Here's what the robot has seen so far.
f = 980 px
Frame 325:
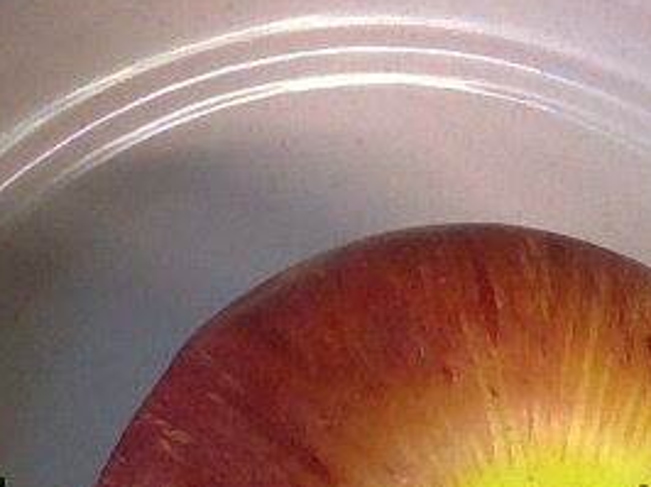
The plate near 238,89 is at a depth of 14.7 centimetres.
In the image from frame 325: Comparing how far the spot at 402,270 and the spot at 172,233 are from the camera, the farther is the spot at 172,233.
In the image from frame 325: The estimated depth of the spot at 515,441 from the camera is 7.6 centimetres.
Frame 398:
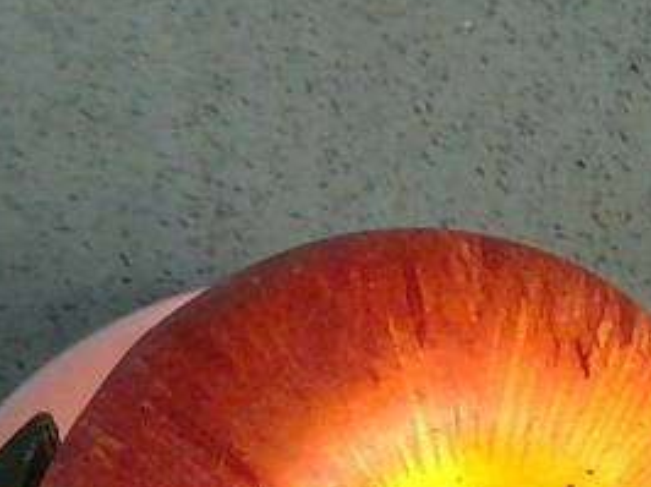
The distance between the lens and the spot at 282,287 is 7.8 centimetres.
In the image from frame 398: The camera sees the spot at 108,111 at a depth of 26.0 centimetres.
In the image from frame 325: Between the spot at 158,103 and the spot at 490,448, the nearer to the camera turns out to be the spot at 490,448.
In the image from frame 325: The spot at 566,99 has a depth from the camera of 15.1 centimetres.
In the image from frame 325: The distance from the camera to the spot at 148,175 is 14.3 centimetres.
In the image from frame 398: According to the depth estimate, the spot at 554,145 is 26.2 centimetres from the camera.
